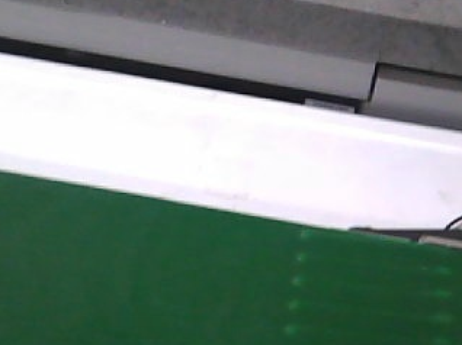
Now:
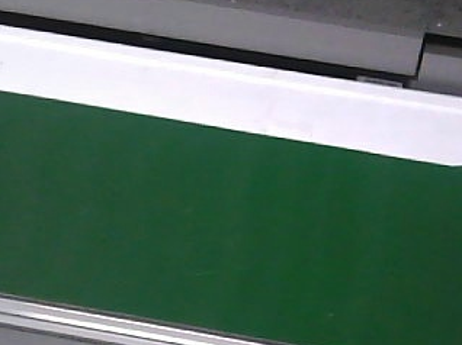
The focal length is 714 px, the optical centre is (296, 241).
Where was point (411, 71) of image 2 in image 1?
[364, 95]
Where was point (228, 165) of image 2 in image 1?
[146, 243]
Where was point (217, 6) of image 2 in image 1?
[147, 25]
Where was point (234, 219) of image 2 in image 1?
[149, 315]
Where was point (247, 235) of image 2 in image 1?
[163, 336]
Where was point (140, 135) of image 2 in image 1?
[44, 205]
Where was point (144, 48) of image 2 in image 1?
[68, 66]
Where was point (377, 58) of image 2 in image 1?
[326, 83]
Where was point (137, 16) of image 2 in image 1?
[58, 32]
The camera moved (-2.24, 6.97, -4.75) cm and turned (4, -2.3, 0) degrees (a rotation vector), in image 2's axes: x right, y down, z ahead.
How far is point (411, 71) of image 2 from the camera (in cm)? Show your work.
Match in image 1: (364, 95)
Lens distortion: small
Without the rotation = (364, 95) rotated by (-4, 2.3, 0) degrees = (392, 146)
Parallax in y = 146 - 71 = 75 px
Pixels from centre = 146 - 241 = -95 px
Depth = (focal length · move down - pixels from centre · move ahead) / parallax = (714 · 6.97 - (-95) · (-4.75)) / 75 = (4976.58 - 451.25) / 75 = 4525.33 / 75 = 60.3 cm
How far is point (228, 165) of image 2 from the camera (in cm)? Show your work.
Match in image 1: (146, 243)
Lens distortion: small
Without the rotation = (146, 243) rotated by (-4, 2.3, 0) degrees = (175, 293)
Parallax in y = 293 - 165 = 128 px
Pixels from centre = 293 - 241 = 52 px
Depth = (focal length · move down - pixels from centre · move ahead) / parallax = (714 · 6.97 - 52 · (-4.75)) / 128 = (4976.58 - (-247)) / 128 = 5223.58 / 128 = 40.8 cm
